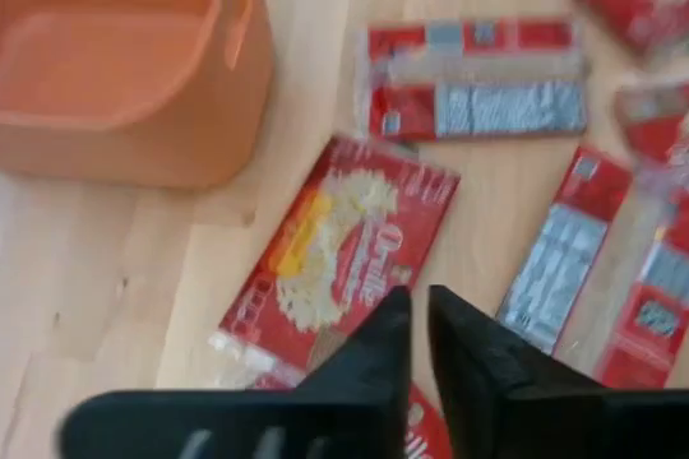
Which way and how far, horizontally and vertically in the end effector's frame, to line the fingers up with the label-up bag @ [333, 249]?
It's 4.2 cm to the left and 4.7 cm down.
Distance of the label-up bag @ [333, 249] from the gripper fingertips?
Close to 16.7 cm.
